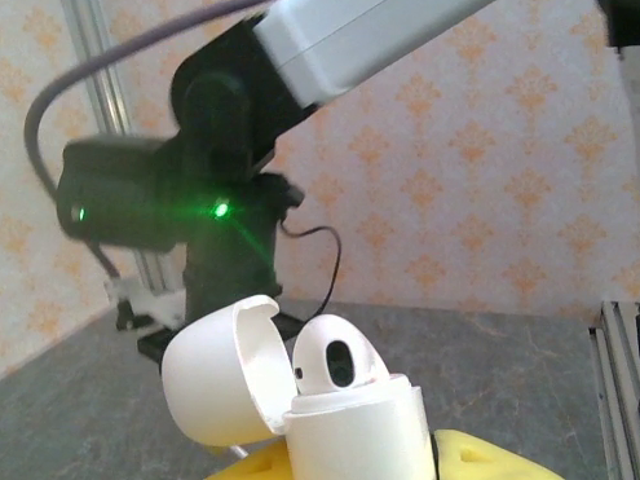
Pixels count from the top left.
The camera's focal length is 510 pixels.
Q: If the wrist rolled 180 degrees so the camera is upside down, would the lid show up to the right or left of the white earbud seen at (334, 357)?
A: right
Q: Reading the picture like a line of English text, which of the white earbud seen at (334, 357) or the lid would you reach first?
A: the lid
